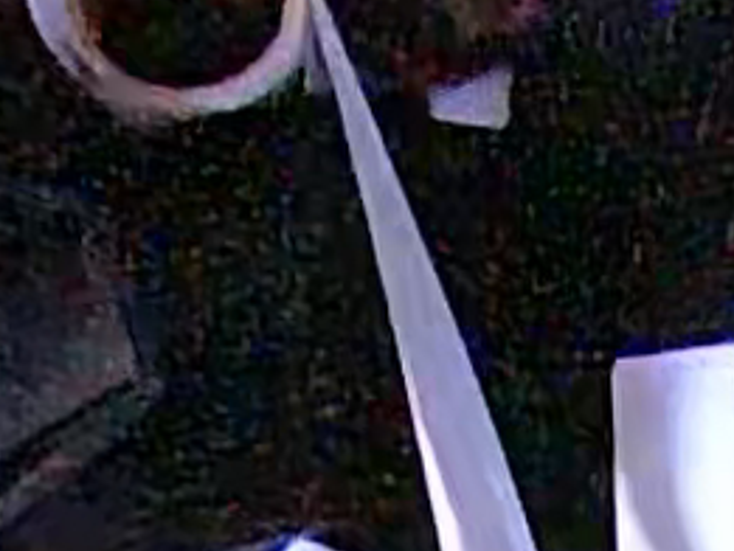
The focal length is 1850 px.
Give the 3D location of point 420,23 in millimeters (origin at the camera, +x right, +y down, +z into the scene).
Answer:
(22, -101, 753)

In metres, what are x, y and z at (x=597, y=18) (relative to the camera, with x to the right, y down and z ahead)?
(0.096, -0.108, 0.773)

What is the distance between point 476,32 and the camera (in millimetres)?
759

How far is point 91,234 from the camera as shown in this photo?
28.52 inches

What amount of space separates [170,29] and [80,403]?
0.145 m

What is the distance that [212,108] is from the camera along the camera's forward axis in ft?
2.377

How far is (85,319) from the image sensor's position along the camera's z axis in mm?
726

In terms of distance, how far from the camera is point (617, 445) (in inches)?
28.28

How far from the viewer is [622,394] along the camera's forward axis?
72.2cm

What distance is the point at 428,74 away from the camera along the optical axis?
75.6cm

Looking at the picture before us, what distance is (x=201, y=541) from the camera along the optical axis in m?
0.728

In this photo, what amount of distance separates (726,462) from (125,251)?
0.246m

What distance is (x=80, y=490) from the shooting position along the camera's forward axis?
722 mm

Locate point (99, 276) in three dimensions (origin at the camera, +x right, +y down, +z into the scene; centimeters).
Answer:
(-10.0, 0.1, 72.6)

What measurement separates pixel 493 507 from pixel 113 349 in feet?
0.533
